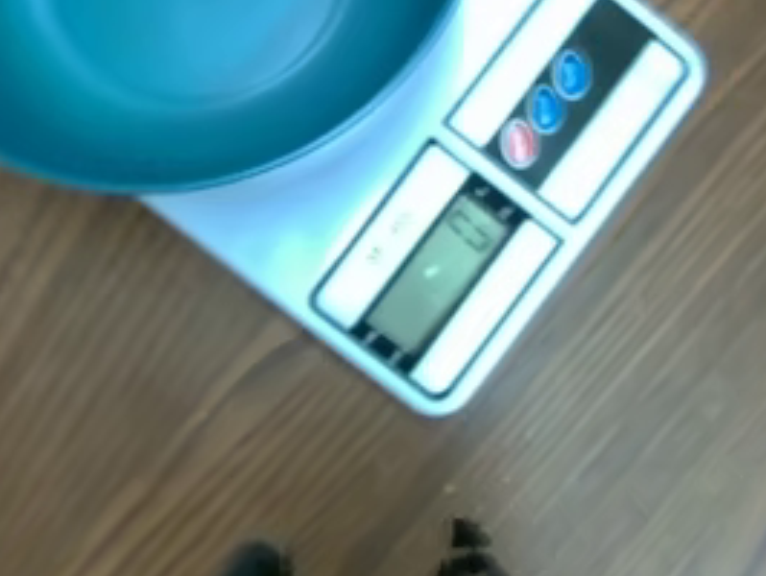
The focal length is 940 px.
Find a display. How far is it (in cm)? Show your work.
Position in the image: (459, 249)
Edges: (390, 340), (487, 211)
Span in the image = √((487 - 390)² + (340 - 211)²) = 161 px
Physical span ≈ 5.2 cm
Distance = focal length · physical span / span in the image = 940 · 5.2 / 161 = 30.4 cm
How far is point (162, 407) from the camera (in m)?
0.322
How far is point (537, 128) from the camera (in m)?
0.307
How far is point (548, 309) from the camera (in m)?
0.322
